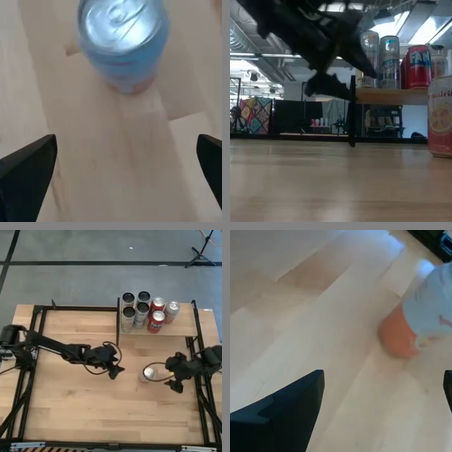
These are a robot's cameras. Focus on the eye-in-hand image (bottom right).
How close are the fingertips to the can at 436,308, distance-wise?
Roughly 4.5 in.

